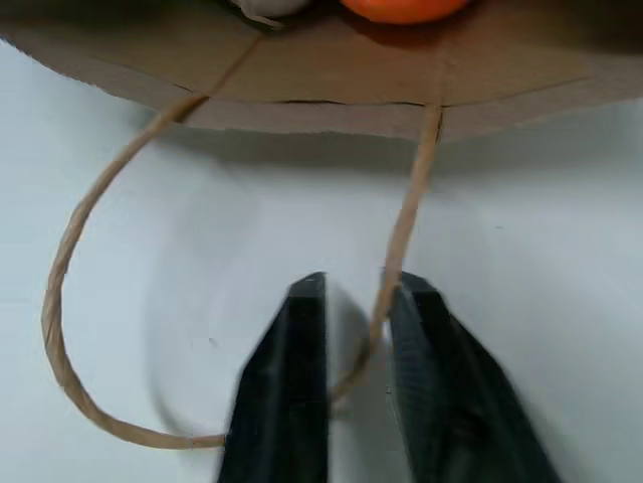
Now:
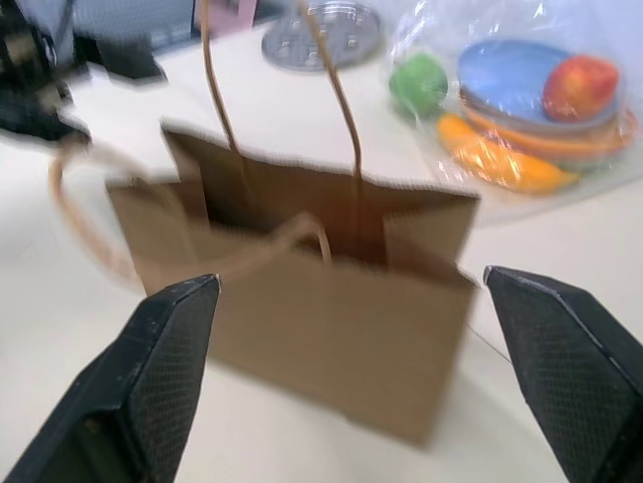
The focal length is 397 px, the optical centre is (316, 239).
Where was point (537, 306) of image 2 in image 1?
on the gripper
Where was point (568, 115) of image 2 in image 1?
out of view
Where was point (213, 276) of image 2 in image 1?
on the gripper
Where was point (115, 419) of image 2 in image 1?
on the gripper
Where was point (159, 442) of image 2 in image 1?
on the gripper
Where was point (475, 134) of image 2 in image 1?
out of view
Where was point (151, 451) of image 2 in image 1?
on the gripper
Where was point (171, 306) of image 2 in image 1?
on the gripper
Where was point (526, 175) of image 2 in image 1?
out of view
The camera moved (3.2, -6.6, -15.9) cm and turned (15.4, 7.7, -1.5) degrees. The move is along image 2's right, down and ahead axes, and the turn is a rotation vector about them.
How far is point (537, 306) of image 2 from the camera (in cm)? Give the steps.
Same point in image 1: it moves with the camera, so can't triangulate
Depth ≈ 7.9 cm
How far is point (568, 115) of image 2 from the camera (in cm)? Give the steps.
Same point in image 1: out of view, so can't triangulate
Depth ≈ 43.9 cm
